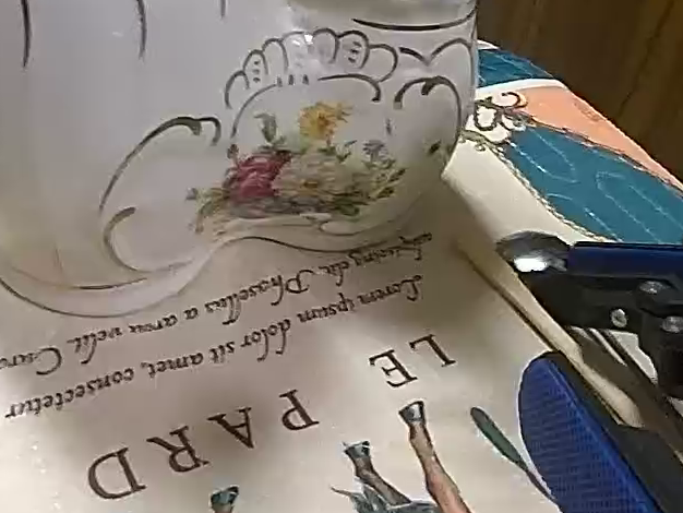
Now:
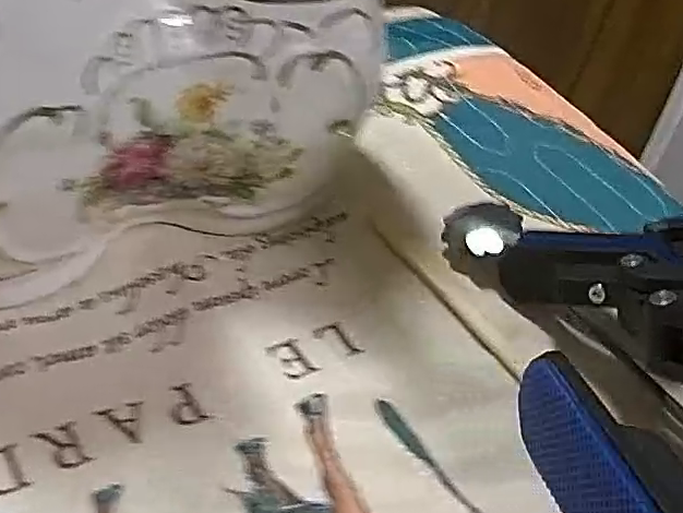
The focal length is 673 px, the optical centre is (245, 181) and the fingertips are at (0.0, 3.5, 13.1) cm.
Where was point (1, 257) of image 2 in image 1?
[118, 264]
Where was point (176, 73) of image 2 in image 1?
[300, 91]
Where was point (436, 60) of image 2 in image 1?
[503, 91]
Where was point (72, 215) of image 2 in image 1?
[190, 225]
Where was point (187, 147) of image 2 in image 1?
[301, 164]
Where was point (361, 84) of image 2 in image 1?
[460, 110]
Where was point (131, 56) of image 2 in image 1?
[261, 72]
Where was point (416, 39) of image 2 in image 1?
[483, 70]
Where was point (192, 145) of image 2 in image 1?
[307, 162]
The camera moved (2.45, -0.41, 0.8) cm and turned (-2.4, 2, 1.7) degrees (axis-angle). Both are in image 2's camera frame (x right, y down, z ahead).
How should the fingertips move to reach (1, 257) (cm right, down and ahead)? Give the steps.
Same point in image 1: (118, 264)
Lens distortion: too large to triangulate
Estimated depth ≈ 16.6 cm
Right of the camera ≈ -6.3 cm
Down from the camera ≈ 2.0 cm
From the fingertips = (right, down, depth) - fingertips = (-6.3, 2.0, 16.6) - (0.0, 3.5, 13.1) = (-6.3, -1.5, 3.5) cm
Between the fingers? no
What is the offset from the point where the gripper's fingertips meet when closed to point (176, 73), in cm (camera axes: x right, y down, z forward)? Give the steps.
Same point in image 1: (300, 91)
Lens distortion: small
Without the rotation = (300, 91) rotated by (2.4, -2, -1.7) degrees = (274, 61)
Shift in x = 274 - 176 = 98 px
Pixels from centre = 274 - 245 = 29 px
Depth = (focal length × move right - pixels from centre × move ahead) / shift = (673 × 2.45 - 29 × 0.8) / 98 = (1648.85 - 23.2) / 98 = 1625.65 / 98 = 16.6 cm
Right of the camera = (x - centre x) × depth / focal length = (176 - 245) × 16.6 / 673 = -1.7 cm
Down from the camera = (y - centre y) × depth / focal length = (73 - 181) × 16.6 / 673 = -2.7 cm
From the fingertips = (right, down, depth) - fingertips = (-1.7, -2.7, 16.6) - (0.0, 3.5, 13.1) = (-1.7, -6.2, 3.5) cm
Between the fingers? no
